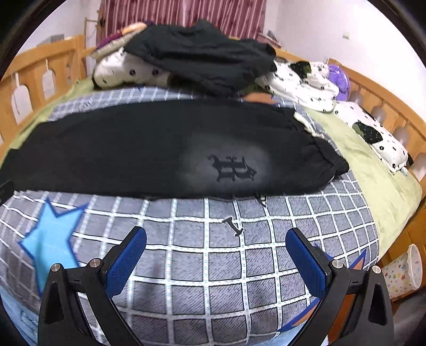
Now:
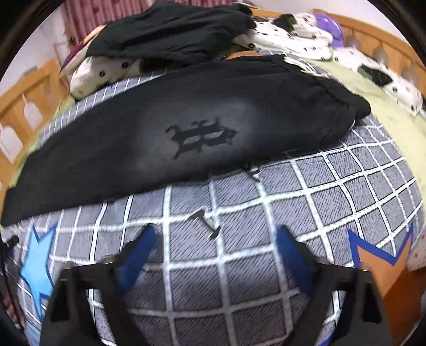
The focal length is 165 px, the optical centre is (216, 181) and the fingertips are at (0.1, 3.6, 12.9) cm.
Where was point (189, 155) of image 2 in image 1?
[226, 181]
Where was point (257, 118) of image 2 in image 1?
[269, 164]
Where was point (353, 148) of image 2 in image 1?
[327, 196]
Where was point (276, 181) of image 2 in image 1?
[275, 208]
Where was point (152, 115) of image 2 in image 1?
[197, 141]
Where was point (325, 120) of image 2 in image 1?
[312, 174]
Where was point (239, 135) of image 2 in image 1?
[258, 174]
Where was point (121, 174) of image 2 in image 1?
[172, 181]
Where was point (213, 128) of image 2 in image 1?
[241, 165]
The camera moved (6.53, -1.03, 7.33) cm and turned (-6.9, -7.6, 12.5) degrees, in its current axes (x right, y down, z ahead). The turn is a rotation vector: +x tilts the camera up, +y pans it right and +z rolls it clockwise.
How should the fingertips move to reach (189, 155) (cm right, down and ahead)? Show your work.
Match in image 1: (226, 181)
Lens distortion: small
With the camera's turn undone = (226, 181) rotated by (6.9, 7.6, -12.5) degrees = (246, 156)
Shift in x = 246 - 189 = 57 px
Pixels from centre = 246 - 216 = 30 px
Depth = (focal length × move right - pixels from centre × move ahead) / shift = (165 × 6.53 - 30 × 7.33) / 57 = (1077.45 - 219.9) / 57 = 857.55 / 57 = 15.0 cm
Right of the camera = (x - centre x) × depth / focal length = (189 - 216) × 15.0 / 165 = -2.5 cm
Down from the camera = (y - centre y) × depth / focal length = (155 - 181) × 15.0 / 165 = -2.4 cm
From the fingertips = (right, down, depth) - fingertips = (-2.5, -2.4, 15.0) - (0.1, 3.6, 12.9) = (-2.6, -6.0, 2.1) cm
Between the fingers? no
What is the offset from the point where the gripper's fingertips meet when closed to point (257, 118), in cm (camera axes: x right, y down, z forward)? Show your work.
Match in image 1: (269, 164)
Lens distortion: small
With the camera's turn undone = (269, 164) rotated by (6.9, 7.6, -12.5) degrees = (288, 128)
Shift in x = 288 - 257 = 31 px
Pixels from centre = 288 - 216 = 72 px
Depth = (focal length × move right - pixels from centre × move ahead) / shift = (165 × 6.53 - 72 × 7.33) / 31 = (1077.45 - 527.76) / 31 = 549.69 / 31 = 17.7 cm
Right of the camera ≈ 4.9 cm
Down from the camera ≈ -7.4 cm
From the fingertips = (right, down, depth) - fingertips = (4.9, -7.4, 17.7) - (0.1, 3.6, 12.9) = (4.8, -11.0, 4.8) cm
Between the fingers? no
